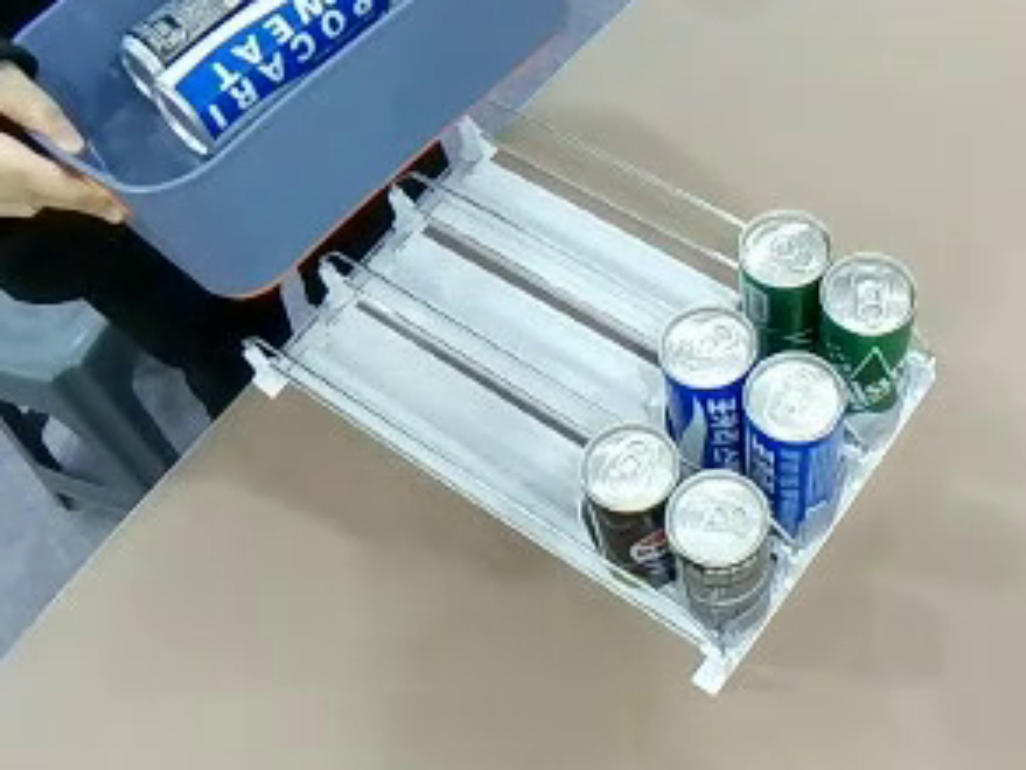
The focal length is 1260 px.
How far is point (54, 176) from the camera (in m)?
0.586
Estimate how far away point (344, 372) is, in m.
0.826
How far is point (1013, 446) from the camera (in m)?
0.756
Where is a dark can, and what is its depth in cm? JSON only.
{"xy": [628, 470], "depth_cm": 64.1}
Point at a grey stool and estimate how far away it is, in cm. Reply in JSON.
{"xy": [43, 365], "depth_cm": 145.1}
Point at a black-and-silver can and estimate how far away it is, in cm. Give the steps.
Location: (723, 523)
Edges: (678, 560), (769, 536)
Span in the image = √((769 - 678)² + (560 - 536)²) = 94 px
Actual span ≈ 4.7 cm
Depth = focal length · actual span / span in the image = 1260 · 4.7 / 94 = 63.0 cm
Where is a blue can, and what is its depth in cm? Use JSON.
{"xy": [295, 29], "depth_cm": 62.2}
